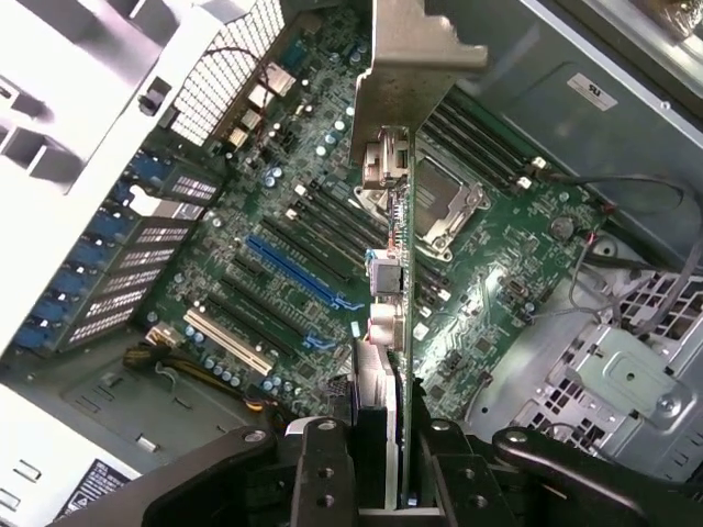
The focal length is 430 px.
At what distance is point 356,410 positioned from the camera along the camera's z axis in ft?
0.394

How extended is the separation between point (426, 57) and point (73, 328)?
0.927ft

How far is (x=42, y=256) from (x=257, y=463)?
0.195 metres

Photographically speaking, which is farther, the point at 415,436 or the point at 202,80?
the point at 202,80

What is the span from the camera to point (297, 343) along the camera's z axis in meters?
0.380

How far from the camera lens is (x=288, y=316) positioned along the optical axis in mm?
378

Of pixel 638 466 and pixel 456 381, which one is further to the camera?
pixel 456 381

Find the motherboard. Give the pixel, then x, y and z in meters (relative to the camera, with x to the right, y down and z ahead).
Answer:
[328, 220], at (-0.018, -0.042, 0.372)

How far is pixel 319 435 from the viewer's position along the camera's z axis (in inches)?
4.01

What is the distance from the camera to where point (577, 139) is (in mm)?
322

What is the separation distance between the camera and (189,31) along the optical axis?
0.703 feet

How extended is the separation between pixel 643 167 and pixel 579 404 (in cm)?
19.7

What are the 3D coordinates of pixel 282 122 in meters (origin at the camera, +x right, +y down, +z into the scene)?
(-0.057, -0.124, 0.364)

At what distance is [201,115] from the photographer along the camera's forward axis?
0.971ft

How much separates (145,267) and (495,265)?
288 mm

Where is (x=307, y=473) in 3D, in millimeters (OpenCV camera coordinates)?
(-8, 40, 84)

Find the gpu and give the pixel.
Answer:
(398,265)

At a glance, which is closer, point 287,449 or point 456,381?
point 287,449

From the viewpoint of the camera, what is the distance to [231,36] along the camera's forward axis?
0.263 meters
